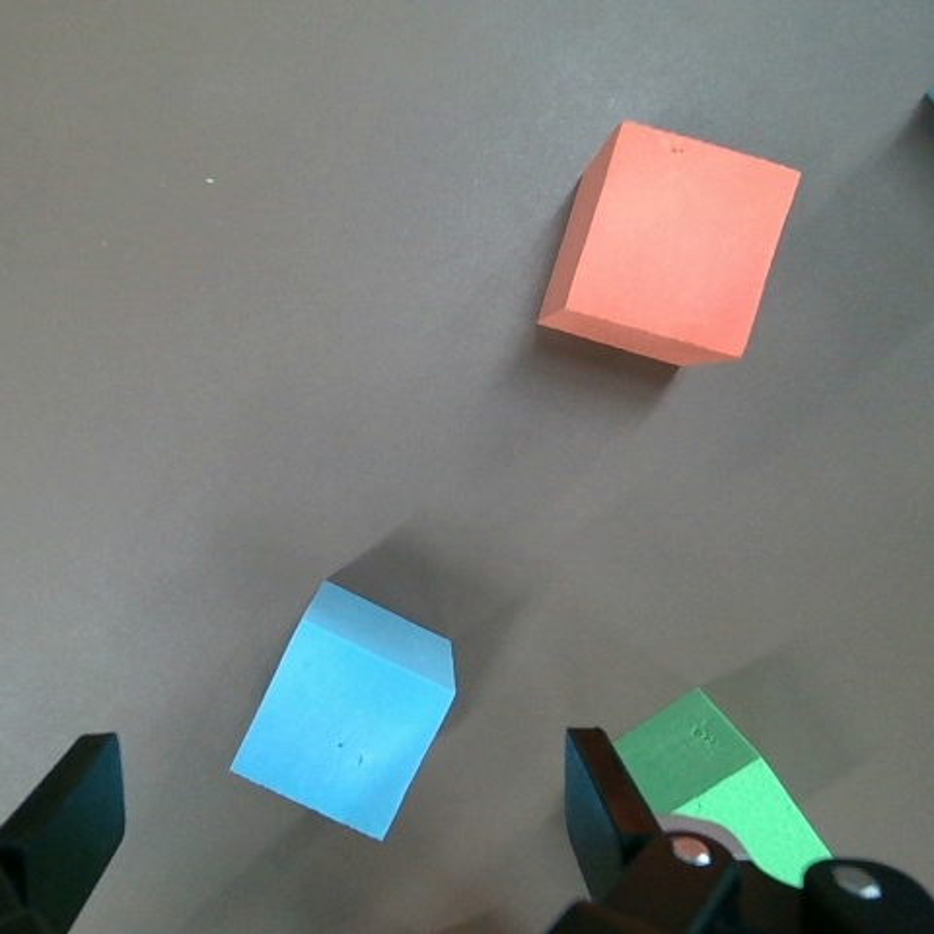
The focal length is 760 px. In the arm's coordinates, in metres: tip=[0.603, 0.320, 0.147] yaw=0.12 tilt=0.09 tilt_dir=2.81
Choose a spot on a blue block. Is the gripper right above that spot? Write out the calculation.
Blue block: pixel (360, 691)
Going straight down, the gripper lands at: (392, 586)
Offset right in the picture ≈ -0.007 m
Offset up in the picture ≈ -0.023 m
Picture right, in the arm's axes = (cos(yaw), sin(yaw)) = (cos(0.12), sin(0.12)) = (0.993, 0.120)
Picture up, in the arm's axes = (-sin(yaw), cos(yaw)) = (-0.120, 0.993)
Move = offset right * picture right + offset up * picture up = -0.007 * (0.993, 0.120) + (-0.023) * (-0.120, 0.993) = (-0.004, -0.024) m
Target = tip + move = (0.603, 0.320) + (-0.004, -0.024) = (0.599, 0.296) m
Length of the move = sqrt((-0.004)^2 + (-0.024)^2) = 0.024 m
Lined up (within 0.02 m)? 0.024 >= 0.02, so no
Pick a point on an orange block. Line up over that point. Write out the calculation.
Orange block: pixel (676, 222)
Going straight down, the gripper lands at: (392, 586)
Offset right in the picture ≈ 0.096 m
Offset up in the picture ≈ 0.130 m
Picture right, in the arm's axes = (cos(yaw), sin(yaw)) = (cos(0.12), sin(0.12)) = (0.993, 0.120)
Picture up, in the arm's axes = (-sin(yaw), cos(yaw)) = (-0.120, 0.993)
Move = offset right * picture right + offset up * picture up = 0.096 * (0.993, 0.120) + 0.130 * (-0.120, 0.993) = (0.080, 0.141) m
Target = tip + move = (0.603, 0.320) + (0.080, 0.141) = (0.683, 0.461) m
Length of the move = sqrt(0.080^2 + 0.141^2) = 0.162 m
Lined up already (within 0.02 m)? 0.162 >= 0.02, so no
